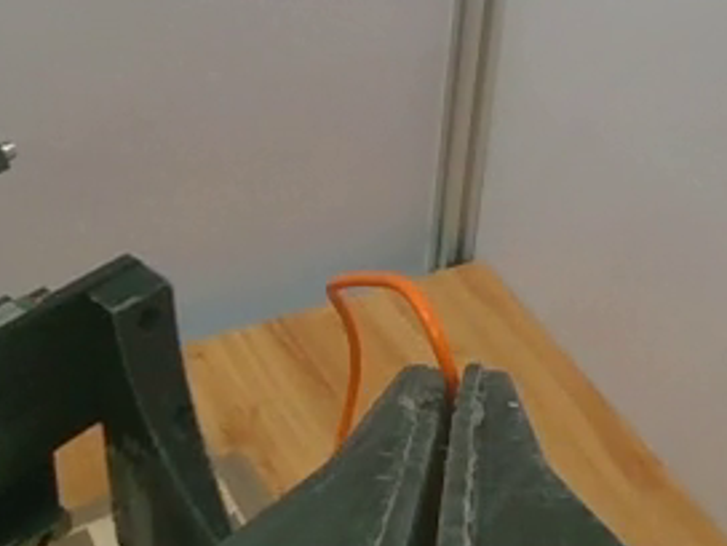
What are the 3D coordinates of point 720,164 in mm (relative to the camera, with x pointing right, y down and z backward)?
(231, -70, -718)

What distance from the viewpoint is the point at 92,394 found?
1.065ft

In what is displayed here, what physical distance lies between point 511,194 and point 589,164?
0.412ft

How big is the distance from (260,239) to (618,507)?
0.366 meters

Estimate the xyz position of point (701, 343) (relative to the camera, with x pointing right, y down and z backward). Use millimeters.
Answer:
(236, 49, -779)

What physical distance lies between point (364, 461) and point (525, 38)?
0.818 meters

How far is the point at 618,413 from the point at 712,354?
0.462 ft

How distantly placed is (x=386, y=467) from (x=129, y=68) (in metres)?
0.759

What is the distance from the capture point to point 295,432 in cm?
87.5

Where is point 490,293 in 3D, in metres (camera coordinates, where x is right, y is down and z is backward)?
(0.115, 0.017, -1.009)

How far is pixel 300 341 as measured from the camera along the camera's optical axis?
953 millimetres

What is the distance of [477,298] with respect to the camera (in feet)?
3.294

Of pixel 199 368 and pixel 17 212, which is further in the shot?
pixel 199 368

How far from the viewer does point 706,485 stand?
815mm

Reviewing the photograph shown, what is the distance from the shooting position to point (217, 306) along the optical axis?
994mm

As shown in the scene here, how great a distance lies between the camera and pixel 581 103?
0.840 m

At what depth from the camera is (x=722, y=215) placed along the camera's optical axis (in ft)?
2.383

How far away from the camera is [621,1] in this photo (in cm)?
77.0

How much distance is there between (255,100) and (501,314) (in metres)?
0.280
